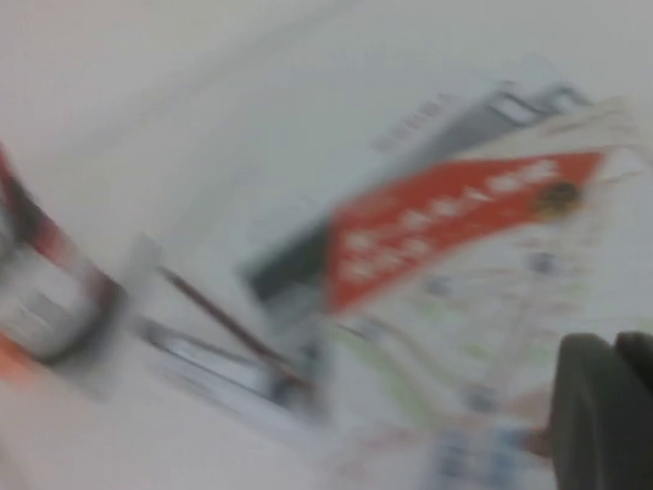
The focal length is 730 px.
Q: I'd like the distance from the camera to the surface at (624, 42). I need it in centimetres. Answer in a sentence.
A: The estimated depth of the surface at (624, 42) from the camera is 47.3 cm.
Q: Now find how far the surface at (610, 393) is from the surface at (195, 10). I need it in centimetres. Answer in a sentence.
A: A string stretched from the surface at (195, 10) to the surface at (610, 393) would measure 80.1 cm.
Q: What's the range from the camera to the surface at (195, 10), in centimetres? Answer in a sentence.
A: From the lens, the surface at (195, 10) is about 82.2 cm away.
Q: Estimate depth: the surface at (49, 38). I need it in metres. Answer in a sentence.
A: The surface at (49, 38) is at a depth of 0.820 m.
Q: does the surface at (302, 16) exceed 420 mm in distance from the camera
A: yep
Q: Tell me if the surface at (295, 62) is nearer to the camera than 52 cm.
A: nope
